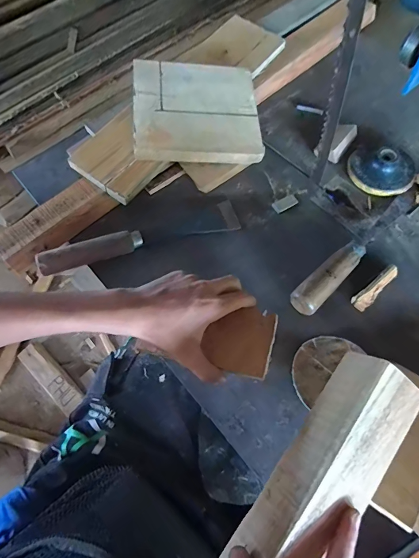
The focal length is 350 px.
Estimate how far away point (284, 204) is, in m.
0.487
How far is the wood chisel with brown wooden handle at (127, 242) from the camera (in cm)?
45.9
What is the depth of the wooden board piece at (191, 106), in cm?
48.8
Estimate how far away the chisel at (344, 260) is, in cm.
43.6
